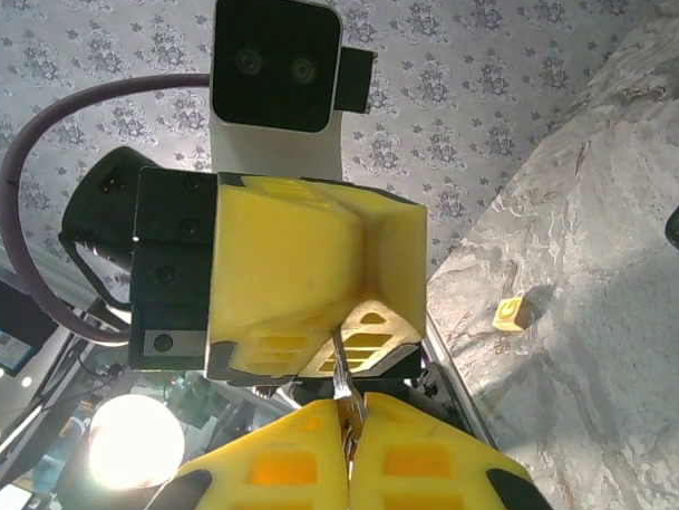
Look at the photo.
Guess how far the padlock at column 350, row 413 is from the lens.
Depth: 8 cm.
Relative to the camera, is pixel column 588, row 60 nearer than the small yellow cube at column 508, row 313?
Nope.
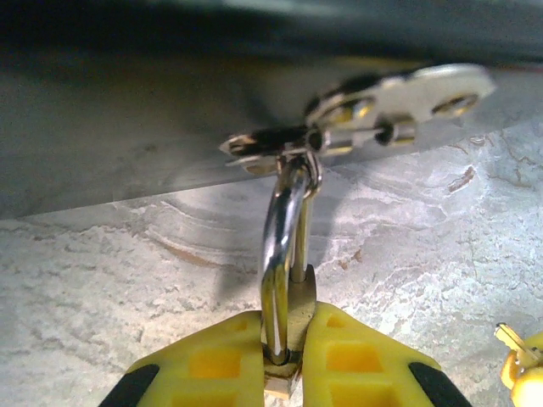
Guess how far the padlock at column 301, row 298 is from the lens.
Depth: 8 cm.
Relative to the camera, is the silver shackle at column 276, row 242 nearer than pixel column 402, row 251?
Yep.
